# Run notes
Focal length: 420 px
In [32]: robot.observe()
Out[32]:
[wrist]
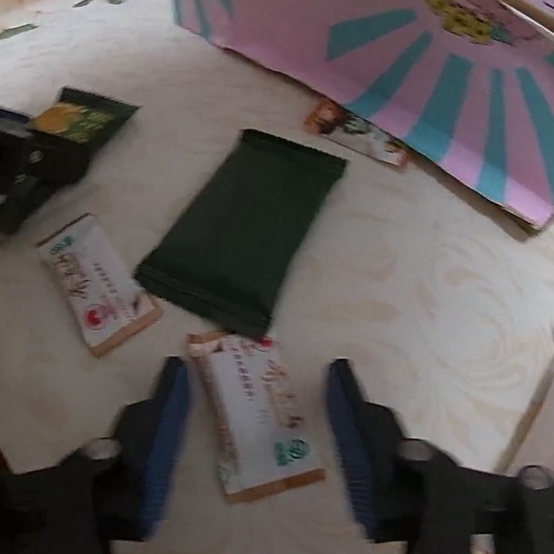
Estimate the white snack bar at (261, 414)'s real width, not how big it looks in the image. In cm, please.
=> about 2.5cm
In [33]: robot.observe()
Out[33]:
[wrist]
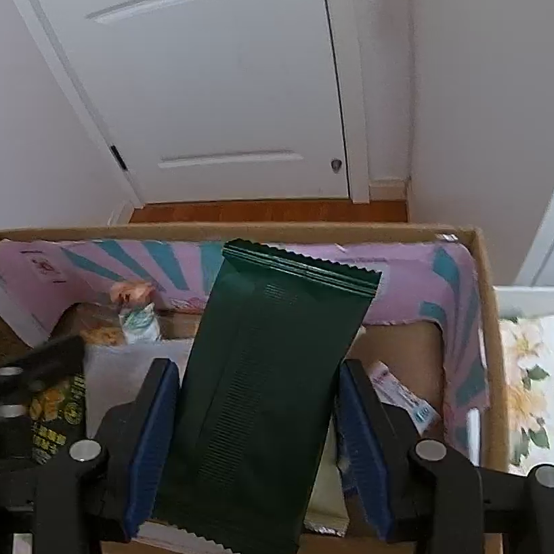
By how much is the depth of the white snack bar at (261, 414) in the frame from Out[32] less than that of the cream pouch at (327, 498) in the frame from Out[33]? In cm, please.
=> 7.8cm
